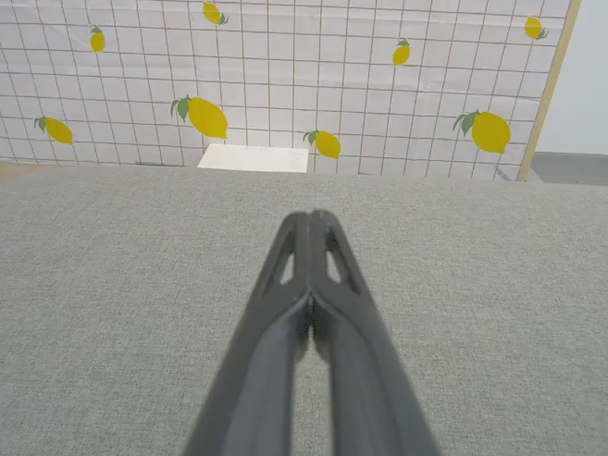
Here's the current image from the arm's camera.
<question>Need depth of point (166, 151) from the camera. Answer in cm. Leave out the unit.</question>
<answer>98</answer>
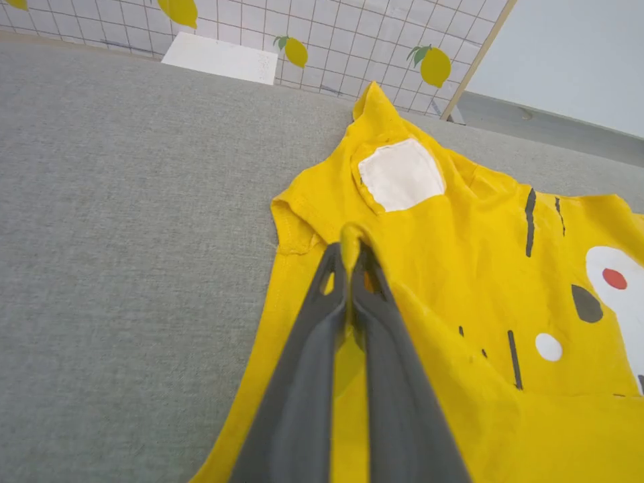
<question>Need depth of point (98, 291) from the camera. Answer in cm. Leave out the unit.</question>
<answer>17</answer>
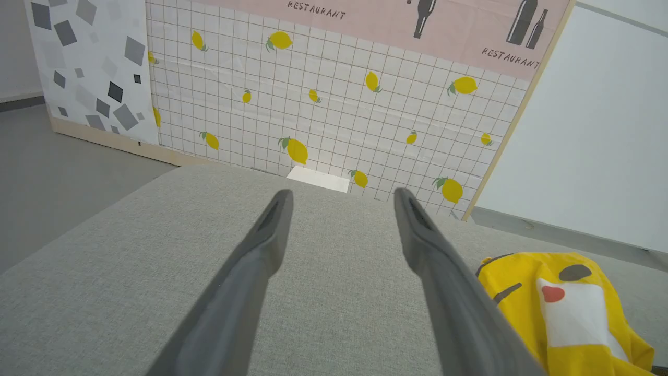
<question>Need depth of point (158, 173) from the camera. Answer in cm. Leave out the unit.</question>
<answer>101</answer>
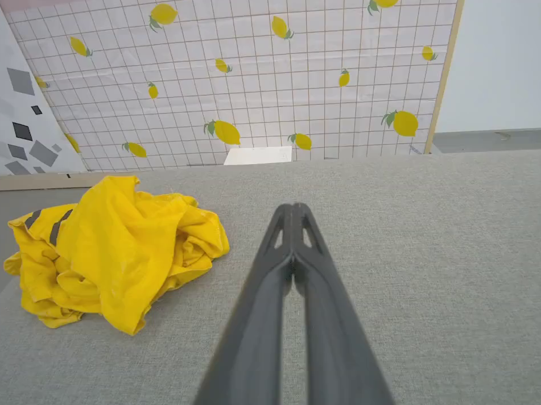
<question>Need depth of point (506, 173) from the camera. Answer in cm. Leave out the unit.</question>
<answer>35</answer>
